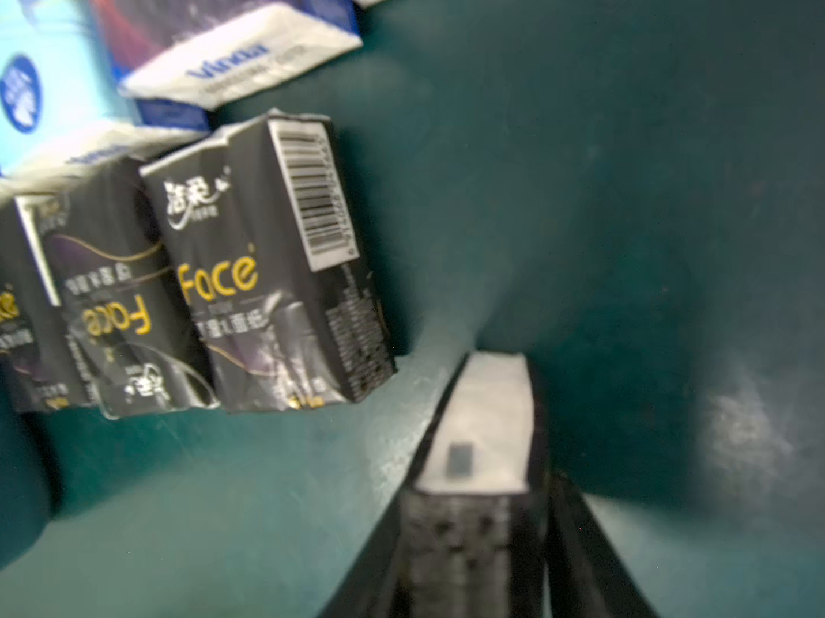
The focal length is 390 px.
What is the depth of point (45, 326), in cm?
11.6
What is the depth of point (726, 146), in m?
0.077
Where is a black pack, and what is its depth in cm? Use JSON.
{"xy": [271, 270], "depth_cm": 8.6}
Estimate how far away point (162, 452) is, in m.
0.149
